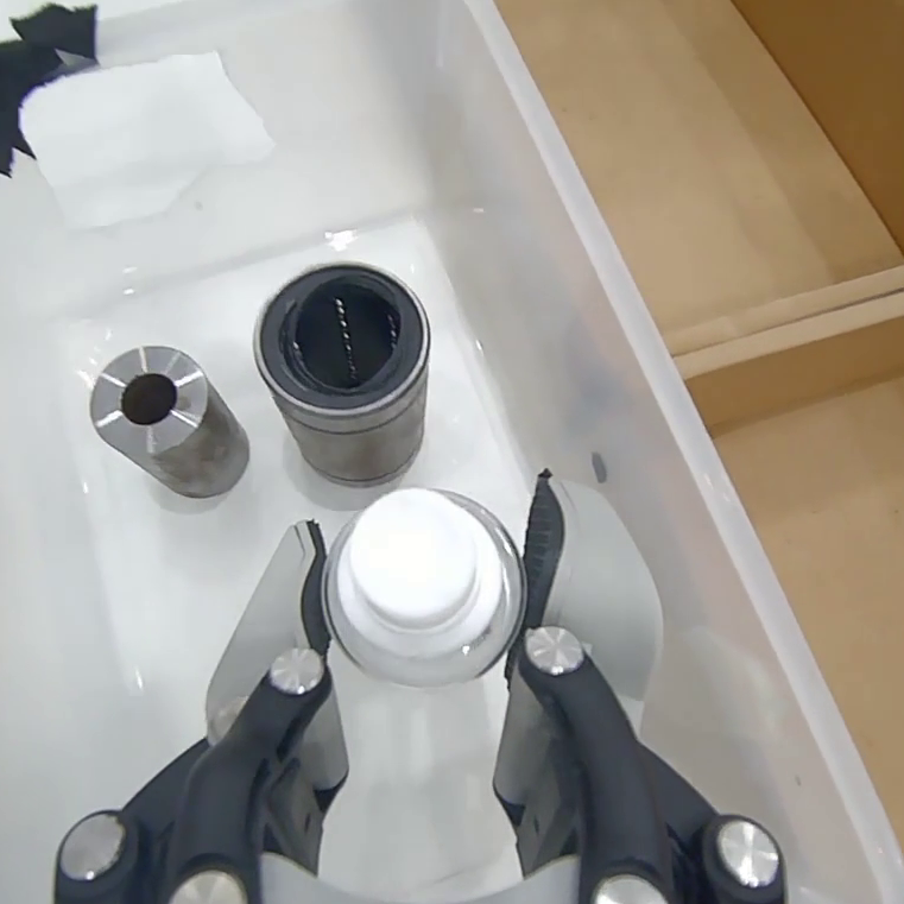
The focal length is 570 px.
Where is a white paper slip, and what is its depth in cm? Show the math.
Pixel: (150, 143)
Edge pixels: (112, 68), (177, 198)
Span in the image = sqrt((177 - 112)**2 + (198 - 68)**2) = 145 px
Real span ~ 4.6 cm
Depth = focal length * real span / span in the image = 570 * 4.6 / 145 = 18.1 cm
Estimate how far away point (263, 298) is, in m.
0.25
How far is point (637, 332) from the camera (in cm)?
14.0
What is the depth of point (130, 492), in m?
0.23
